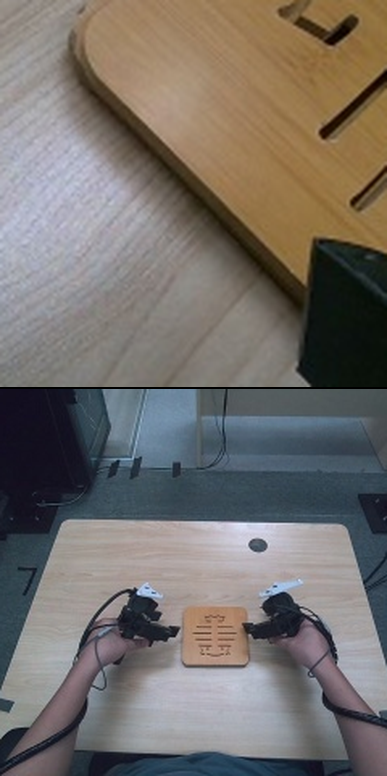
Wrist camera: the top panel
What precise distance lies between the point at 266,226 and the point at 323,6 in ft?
0.208

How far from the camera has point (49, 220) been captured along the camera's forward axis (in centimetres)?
12.5

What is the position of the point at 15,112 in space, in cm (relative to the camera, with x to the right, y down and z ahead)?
(-3.9, -1.8, 13.2)

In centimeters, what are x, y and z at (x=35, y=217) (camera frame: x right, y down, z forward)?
(-3.3, 0.5, 12.4)

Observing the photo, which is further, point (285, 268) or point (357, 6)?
point (357, 6)

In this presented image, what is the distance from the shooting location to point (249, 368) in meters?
0.126

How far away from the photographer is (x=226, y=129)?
13.9 cm

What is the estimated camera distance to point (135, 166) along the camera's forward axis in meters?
0.136

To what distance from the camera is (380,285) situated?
8.3cm

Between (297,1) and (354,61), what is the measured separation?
20mm

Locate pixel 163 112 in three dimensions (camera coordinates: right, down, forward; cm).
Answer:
(-0.7, -1.7, 13.5)

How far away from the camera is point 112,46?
0.137 m

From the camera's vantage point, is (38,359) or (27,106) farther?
(27,106)

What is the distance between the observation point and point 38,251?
121 mm

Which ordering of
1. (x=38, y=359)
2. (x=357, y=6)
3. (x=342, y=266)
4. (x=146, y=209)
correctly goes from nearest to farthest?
(x=342, y=266) < (x=38, y=359) < (x=146, y=209) < (x=357, y=6)

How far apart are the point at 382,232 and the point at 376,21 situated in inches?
2.26

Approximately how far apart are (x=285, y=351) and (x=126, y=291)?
35 mm

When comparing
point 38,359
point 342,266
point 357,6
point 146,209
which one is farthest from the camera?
point 357,6

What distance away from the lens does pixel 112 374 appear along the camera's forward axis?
116 millimetres

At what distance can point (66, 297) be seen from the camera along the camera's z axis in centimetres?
11.9

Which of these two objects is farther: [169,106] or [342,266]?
[169,106]

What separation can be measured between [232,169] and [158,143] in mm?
16
